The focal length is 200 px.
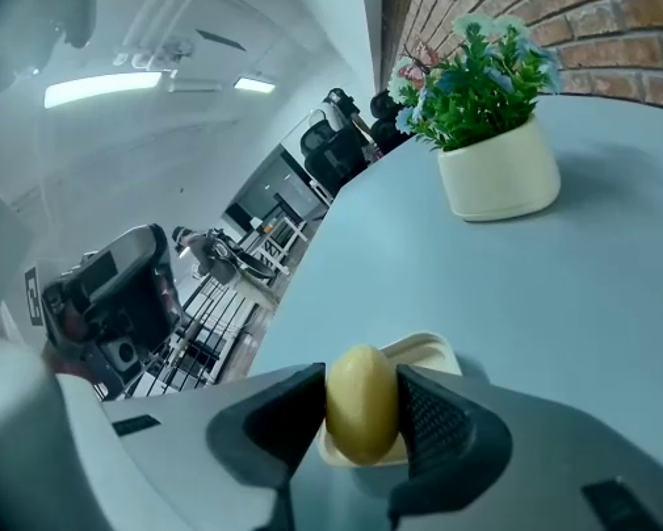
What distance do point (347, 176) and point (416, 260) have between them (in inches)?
51.39

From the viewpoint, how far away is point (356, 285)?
0.275 m

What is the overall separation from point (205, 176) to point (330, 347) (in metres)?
5.353

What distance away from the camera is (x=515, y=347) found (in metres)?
0.087

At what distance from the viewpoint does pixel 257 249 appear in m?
3.298

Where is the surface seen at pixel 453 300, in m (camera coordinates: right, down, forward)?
(0.103, 0.030, 0.146)

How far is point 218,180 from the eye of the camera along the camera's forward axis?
424.8 cm

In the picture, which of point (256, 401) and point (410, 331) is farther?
point (410, 331)

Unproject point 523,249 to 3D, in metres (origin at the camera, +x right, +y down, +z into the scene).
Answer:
(0.160, -0.015, 0.120)

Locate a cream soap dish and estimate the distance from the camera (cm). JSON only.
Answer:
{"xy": [428, 352], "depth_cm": 11.6}

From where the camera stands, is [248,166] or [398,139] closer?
[398,139]

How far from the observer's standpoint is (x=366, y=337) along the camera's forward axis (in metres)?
0.193

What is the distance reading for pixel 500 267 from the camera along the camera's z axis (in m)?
0.129

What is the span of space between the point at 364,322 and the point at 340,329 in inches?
1.42

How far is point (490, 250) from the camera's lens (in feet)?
0.481

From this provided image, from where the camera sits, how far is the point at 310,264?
490 millimetres

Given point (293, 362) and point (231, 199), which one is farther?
point (231, 199)

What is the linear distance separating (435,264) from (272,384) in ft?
0.604
